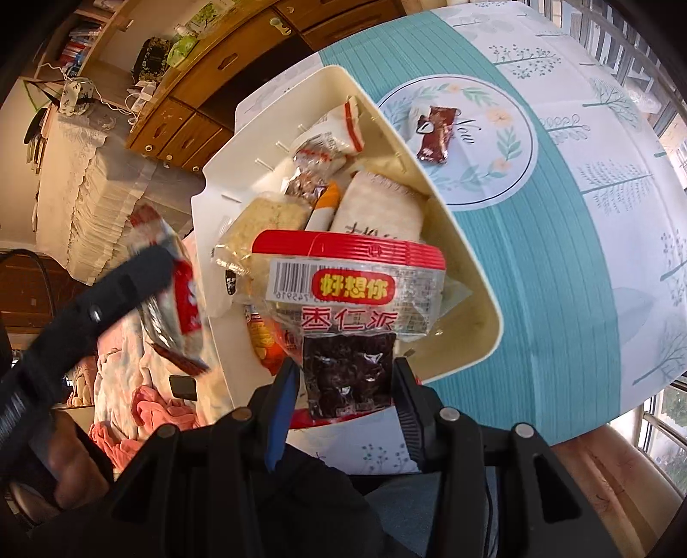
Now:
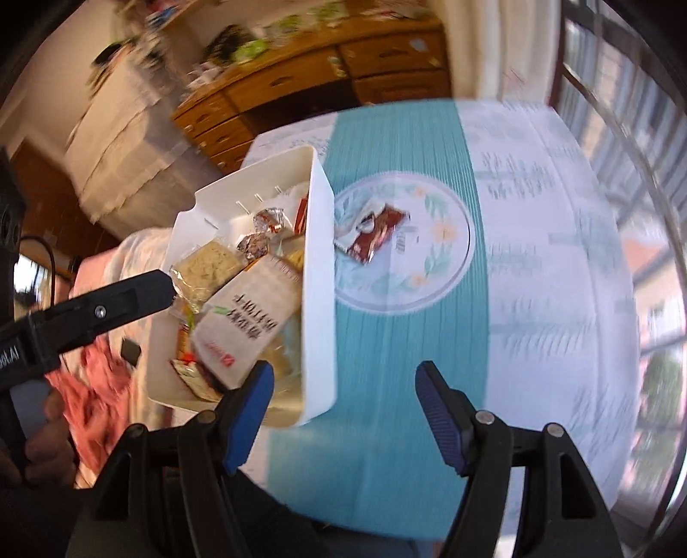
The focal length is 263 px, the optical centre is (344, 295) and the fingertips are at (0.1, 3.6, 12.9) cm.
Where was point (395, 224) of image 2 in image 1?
[451, 120]
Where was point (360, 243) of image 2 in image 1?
[428, 145]
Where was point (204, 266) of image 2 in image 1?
[260, 225]
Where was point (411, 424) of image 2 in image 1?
[560, 312]
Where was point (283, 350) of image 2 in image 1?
[431, 272]
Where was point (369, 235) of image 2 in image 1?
[433, 135]
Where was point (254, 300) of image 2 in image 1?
[372, 225]
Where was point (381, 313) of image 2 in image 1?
[485, 205]
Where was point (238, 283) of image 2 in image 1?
[340, 213]
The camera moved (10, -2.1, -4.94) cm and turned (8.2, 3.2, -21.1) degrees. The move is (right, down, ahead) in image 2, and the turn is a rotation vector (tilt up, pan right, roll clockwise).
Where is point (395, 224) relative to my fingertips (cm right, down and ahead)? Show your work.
Same point in image 1: (451, 120)
Lens distortion: too large to triangulate
Depth by eye: about 30.4 cm
Right of the camera: about 6.1 cm
Down from the camera: about -8.6 cm
From the fingertips = (right, down, depth) - fingertips = (6.1, -8.6, 30.4) - (0.1, 3.6, 12.9) = (6.0, -12.2, 17.5) cm
Is that point where the fingertips would close? no
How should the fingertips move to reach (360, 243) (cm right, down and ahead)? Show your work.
Same point in image 1: (428, 145)
Lens distortion: too large to triangulate
Depth by eye: about 30.5 cm
Right of the camera: about 1.8 cm
Down from the camera: about -6.2 cm
From the fingertips = (right, down, depth) - fingertips = (1.8, -6.2, 30.5) - (0.1, 3.6, 12.9) = (1.7, -9.8, 17.6) cm
Is that point where the fingertips would close? no
